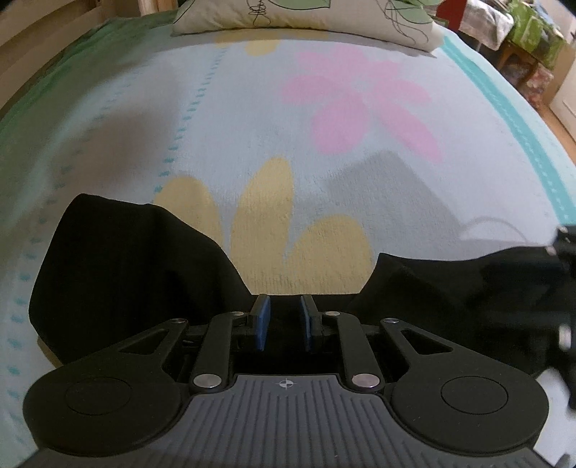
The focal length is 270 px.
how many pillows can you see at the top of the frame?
just one
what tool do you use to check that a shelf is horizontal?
a spirit level
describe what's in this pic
A black gripper reaches over a bed with a pale flower-print sheet, with some black fabric lying across it and a leaf-patterned pillow at the top.
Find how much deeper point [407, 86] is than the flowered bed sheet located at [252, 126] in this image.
approximately 8.0 cm
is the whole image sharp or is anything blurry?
mostly sharp, blurry patch at right edge
